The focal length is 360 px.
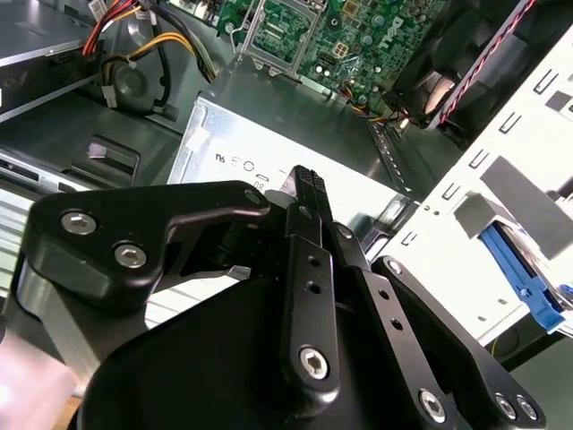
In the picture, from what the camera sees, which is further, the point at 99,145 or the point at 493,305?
the point at 493,305

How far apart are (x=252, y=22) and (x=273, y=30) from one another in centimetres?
2.5

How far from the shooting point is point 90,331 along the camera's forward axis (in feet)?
0.213

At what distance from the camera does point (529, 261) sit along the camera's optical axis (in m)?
0.313

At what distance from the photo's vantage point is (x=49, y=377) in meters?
0.378

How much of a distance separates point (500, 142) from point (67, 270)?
195 mm

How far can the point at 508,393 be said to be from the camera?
82 mm

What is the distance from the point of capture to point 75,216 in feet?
0.239

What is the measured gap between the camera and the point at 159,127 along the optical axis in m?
0.349

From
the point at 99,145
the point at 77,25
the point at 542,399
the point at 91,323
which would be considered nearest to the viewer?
the point at 91,323

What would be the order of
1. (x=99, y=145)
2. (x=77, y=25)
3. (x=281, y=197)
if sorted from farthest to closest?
(x=77, y=25), (x=99, y=145), (x=281, y=197)

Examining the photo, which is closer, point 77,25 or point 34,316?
point 34,316

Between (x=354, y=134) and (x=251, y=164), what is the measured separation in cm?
9.9

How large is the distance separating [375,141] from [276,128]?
11.0cm

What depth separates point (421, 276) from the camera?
0.462m

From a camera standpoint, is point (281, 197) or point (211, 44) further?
point (211, 44)

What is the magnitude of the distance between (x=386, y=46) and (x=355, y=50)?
2.6 centimetres

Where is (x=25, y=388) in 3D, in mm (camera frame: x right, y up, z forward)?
(-270, -182, 365)

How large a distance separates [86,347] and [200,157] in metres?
0.156

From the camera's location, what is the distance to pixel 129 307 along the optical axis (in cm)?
7.0

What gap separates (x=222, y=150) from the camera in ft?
0.673

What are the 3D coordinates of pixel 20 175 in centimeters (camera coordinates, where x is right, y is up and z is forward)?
(-15.9, 2.3, 20.9)

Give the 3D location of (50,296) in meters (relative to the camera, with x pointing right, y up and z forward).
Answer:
(-0.047, -0.017, 0.070)
